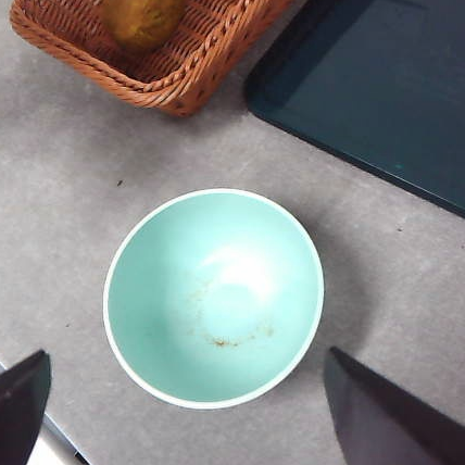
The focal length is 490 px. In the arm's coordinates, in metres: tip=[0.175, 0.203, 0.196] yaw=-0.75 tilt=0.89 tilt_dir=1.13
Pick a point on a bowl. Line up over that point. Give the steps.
Bowl: pixel (210, 298)
Spot straight below the gripper: (296, 436)
Offset right in the image ~ -0.047 m
Offset up in the image ~ 0.084 m
Image right, in the arm's axes = (cos(yaw), sin(yaw)) = (cos(-0.75), sin(-0.75)) = (0.732, -0.682)
Image up, in the arm's axes = (-sin(yaw), cos(yaw)) = (0.682, 0.732)
Move = offset right * image right + offset up * image up = -0.047 * (0.732, -0.682) + 0.084 * (0.682, 0.732) = (0.023, 0.094) m
New position = tip + move = (0.175, 0.203) + (0.023, 0.094) = (0.198, 0.297) m
Distance to move = sqrt(0.023**2 + 0.094**2) = 0.097 m
Lined up to begin with (within 0.02 m)? 0.097 >= 0.02, so no
